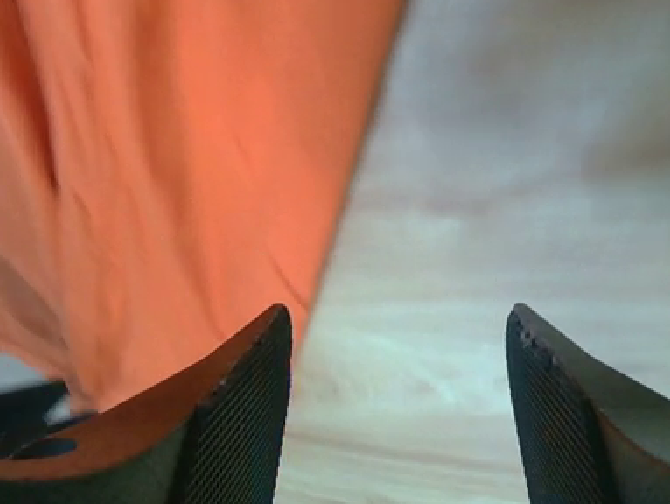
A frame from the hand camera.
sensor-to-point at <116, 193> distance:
24.9 cm.
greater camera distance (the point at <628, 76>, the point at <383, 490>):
The point at <383, 490>.
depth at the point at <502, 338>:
20.6 cm.
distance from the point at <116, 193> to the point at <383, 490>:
18.7 cm.
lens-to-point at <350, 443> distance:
30.9 cm.
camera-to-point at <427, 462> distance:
28.7 cm.
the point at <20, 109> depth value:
24.0 cm.
